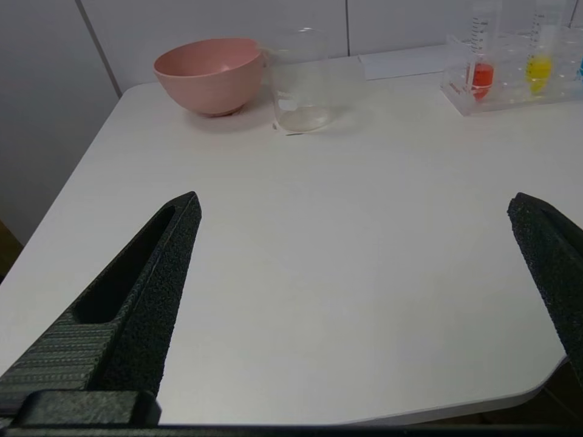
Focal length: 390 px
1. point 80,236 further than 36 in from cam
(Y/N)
N
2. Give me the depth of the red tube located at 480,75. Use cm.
44.9 cm
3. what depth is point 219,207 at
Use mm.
405 mm
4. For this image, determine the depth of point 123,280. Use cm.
8.7 cm
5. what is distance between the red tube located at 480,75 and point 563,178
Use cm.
16.4 cm
